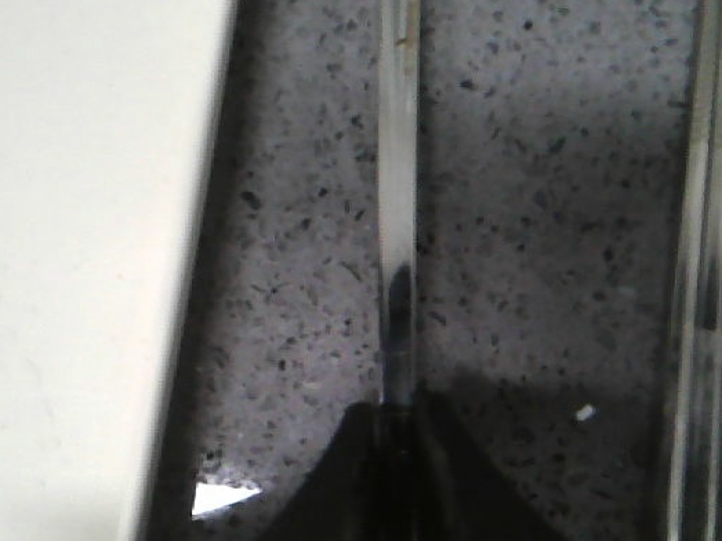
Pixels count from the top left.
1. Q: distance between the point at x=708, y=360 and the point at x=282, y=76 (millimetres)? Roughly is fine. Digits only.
99
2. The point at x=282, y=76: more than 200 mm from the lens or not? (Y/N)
N
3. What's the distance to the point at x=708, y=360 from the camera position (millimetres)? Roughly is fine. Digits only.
124
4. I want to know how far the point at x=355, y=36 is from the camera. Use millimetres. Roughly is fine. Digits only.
139
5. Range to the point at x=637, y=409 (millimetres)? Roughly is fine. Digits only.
125
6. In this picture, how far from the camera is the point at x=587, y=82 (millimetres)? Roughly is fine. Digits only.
134
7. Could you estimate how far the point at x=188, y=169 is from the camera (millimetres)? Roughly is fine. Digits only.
126
